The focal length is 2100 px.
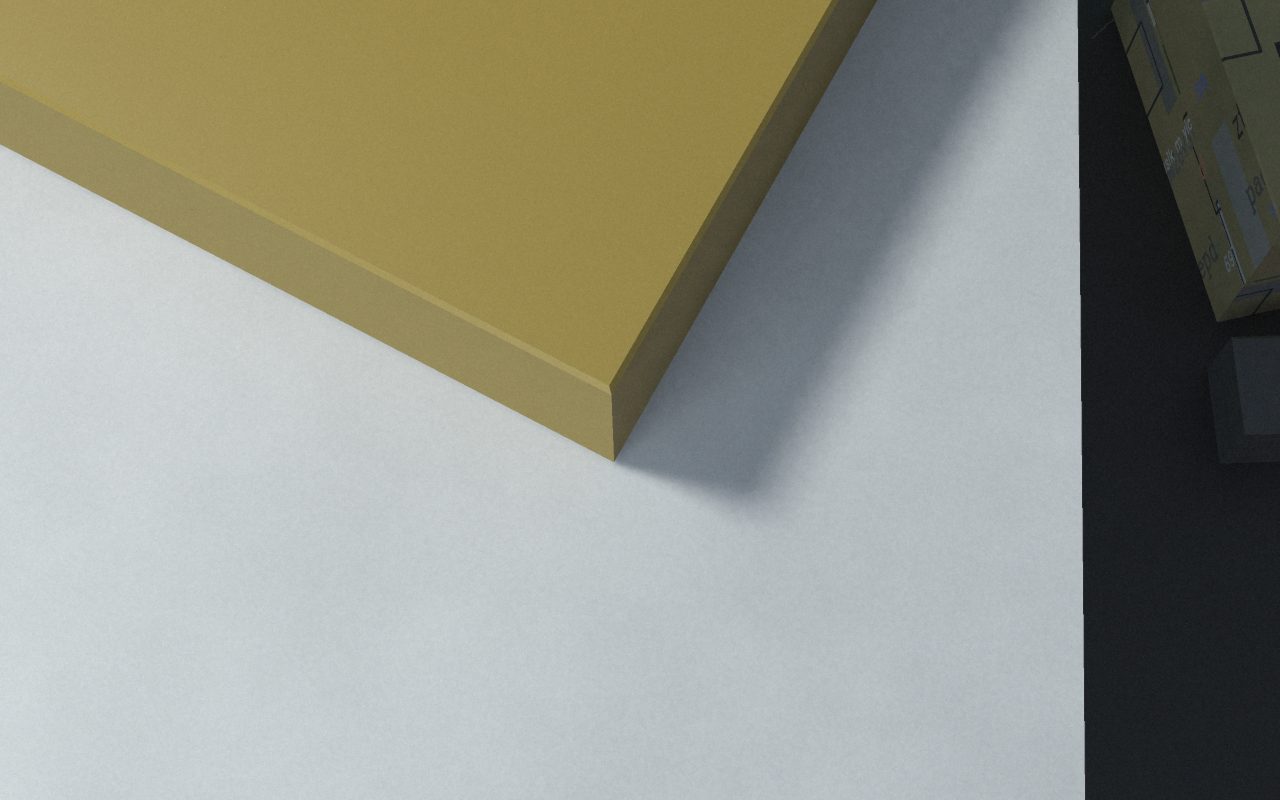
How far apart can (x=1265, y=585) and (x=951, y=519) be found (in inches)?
17.20

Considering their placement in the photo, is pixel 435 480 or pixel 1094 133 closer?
pixel 435 480

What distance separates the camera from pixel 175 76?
0.301 metres

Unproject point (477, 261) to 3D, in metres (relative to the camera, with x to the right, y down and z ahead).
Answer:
(-0.023, -0.019, 0.292)

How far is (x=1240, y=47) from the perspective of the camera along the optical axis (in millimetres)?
690

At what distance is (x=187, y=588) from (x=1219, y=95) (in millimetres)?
484

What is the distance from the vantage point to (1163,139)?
76.0 cm

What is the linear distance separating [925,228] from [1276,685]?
1.407ft

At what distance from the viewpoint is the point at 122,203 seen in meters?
0.327

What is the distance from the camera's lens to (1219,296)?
73.8cm

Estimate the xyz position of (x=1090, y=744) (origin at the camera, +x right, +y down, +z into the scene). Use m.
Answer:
(0.150, 0.115, 0.698)

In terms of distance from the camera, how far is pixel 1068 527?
0.314 m

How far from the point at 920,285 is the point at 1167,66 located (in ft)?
1.472

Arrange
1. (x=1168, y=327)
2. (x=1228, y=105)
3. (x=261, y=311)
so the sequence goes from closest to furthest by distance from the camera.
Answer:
(x=261, y=311), (x=1228, y=105), (x=1168, y=327)

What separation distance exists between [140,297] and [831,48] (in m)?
0.114

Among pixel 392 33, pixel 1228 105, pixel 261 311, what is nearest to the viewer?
pixel 392 33

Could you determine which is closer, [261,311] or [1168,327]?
[261,311]

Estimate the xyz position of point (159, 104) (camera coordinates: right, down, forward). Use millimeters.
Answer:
(-69, -42, 300)

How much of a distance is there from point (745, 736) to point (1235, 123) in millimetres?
448

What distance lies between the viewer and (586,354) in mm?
288

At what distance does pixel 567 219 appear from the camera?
11.58 inches

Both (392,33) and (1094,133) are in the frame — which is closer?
(392,33)

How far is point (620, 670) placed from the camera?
12.08 inches
